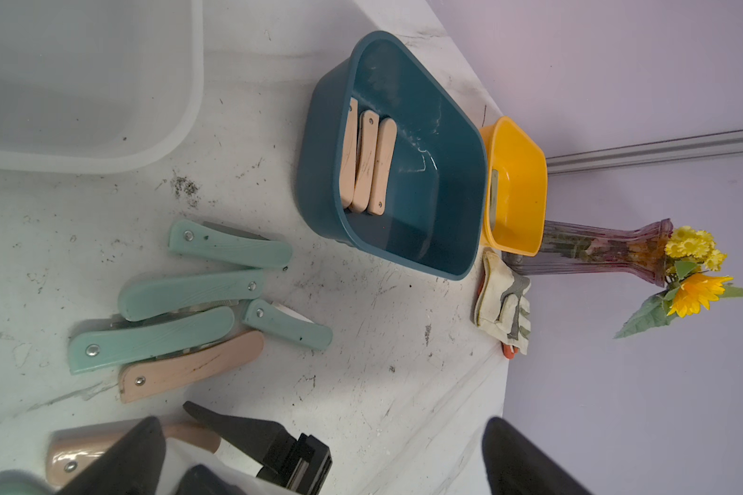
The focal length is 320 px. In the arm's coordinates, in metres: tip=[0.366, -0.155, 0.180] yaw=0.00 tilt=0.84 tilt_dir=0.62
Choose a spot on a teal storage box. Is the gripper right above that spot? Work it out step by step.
Teal storage box: pixel (424, 235)
Spot straight below the gripper: (169, 335)
Offset right in the picture ~ 0.306 m
Offset up in the picture ~ 0.070 m
Picture right, in the arm's axes = (cos(yaw), sin(yaw)) = (cos(0.00), sin(0.00)) = (1.000, 0.000)
Picture up, in the arm's axes = (-sin(yaw), cos(yaw)) = (0.000, 1.000)
Move = offset right * picture right + offset up * picture up = 0.306 * (1.000, 0.000) + 0.070 * (0.000, 1.000) = (0.306, 0.070) m
New position = tip + move = (0.366, -0.155) + (0.306, 0.070) = (0.672, -0.085) m
Distance to move = sqrt(0.306**2 + 0.070**2) = 0.314 m
Lined up (within 0.02 m)? 0.314 >= 0.02, so no
